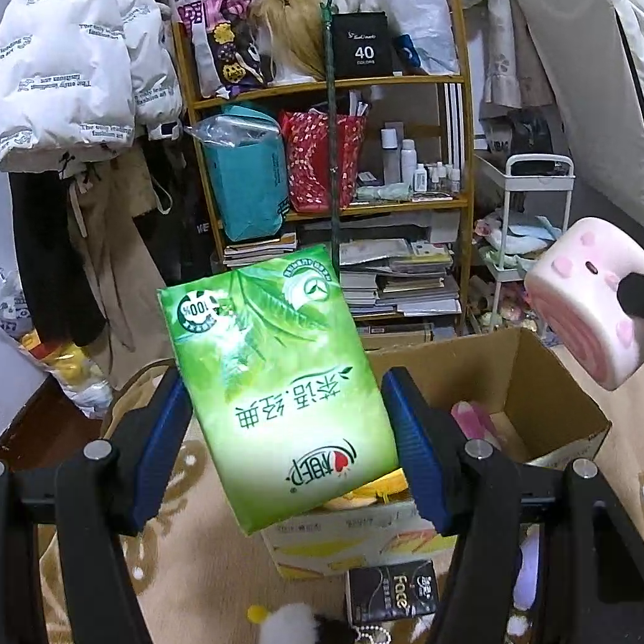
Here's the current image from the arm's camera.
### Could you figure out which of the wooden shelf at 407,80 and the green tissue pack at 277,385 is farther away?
The wooden shelf, by depth.

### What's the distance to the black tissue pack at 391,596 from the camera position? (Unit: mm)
187 mm or so.

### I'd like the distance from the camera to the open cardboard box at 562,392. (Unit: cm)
23.8 cm or so.

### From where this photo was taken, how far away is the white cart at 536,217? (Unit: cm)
The camera is 92.4 cm from the white cart at 536,217.

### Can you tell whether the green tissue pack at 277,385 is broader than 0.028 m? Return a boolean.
True

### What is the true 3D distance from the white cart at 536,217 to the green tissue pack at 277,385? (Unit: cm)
Estimated: 111.1 cm.

